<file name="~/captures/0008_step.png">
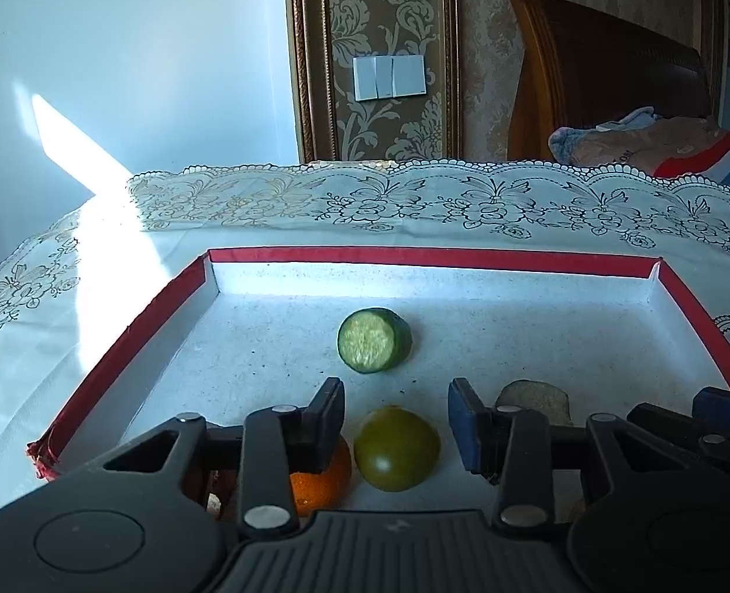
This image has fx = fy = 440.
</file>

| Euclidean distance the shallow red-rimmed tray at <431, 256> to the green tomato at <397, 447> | 14.5 centimeters. |
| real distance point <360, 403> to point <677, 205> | 44.3 centimeters. |
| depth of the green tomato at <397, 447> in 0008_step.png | 15.3 centimeters. |
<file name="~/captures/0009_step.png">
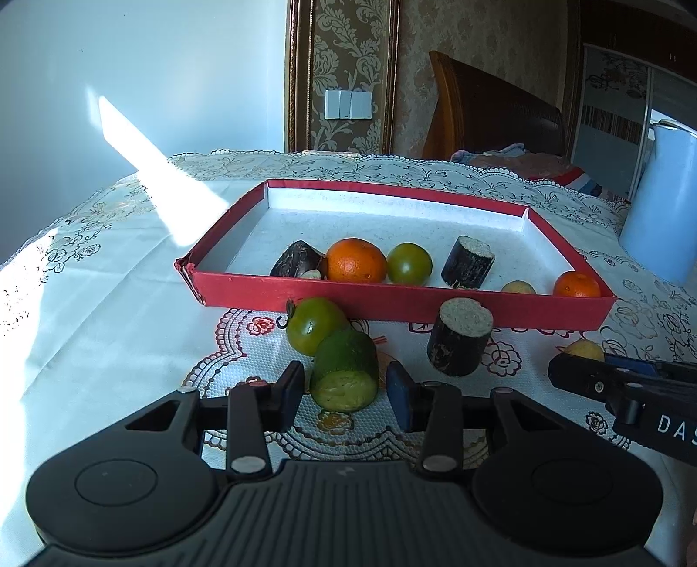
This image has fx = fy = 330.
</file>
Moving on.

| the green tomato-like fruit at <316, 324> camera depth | 16.9 centimeters. |
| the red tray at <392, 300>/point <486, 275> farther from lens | Point <486, 275>. |
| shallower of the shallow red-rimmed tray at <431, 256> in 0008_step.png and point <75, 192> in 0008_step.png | The shallow red-rimmed tray at <431, 256> in 0008_step.png. |
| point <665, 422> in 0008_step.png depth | 11.5 centimeters. |
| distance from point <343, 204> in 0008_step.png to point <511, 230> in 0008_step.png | 17.2 centimeters. |
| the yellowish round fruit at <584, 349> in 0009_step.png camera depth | 14.6 centimeters. |
